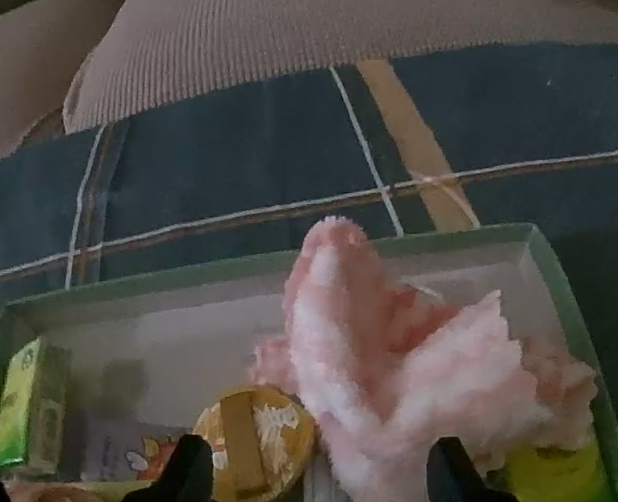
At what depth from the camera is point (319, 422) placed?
0.18 meters

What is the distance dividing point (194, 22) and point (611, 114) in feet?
1.38

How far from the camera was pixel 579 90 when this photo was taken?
1.082ft

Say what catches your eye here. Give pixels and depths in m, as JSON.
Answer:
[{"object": "fluffy pink-white cloth", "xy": [386, 361], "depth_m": 0.162}, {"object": "green-rimmed shallow box", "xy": [563, 299], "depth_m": 0.205}, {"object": "green tissue pack", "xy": [31, 399], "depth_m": 0.194}]

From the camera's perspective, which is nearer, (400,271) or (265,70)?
(400,271)

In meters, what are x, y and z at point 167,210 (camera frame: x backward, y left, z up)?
(-0.306, 0.089, 0.027)

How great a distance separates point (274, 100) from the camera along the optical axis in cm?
36.9

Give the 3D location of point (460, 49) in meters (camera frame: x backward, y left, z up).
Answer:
(-0.396, -0.130, 0.179)

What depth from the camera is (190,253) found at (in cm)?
28.1

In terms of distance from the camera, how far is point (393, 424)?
14.1 centimetres

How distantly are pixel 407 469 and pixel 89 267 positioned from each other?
22.6 cm

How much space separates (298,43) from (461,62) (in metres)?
0.15

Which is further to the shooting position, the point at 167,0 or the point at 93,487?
the point at 167,0

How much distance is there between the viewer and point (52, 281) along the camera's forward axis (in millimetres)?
284

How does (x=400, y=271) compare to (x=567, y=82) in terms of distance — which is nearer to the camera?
(x=400, y=271)

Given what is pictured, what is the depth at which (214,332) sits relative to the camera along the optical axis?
0.803 ft

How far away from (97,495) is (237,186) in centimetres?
20.2

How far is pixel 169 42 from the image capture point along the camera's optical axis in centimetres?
48.2
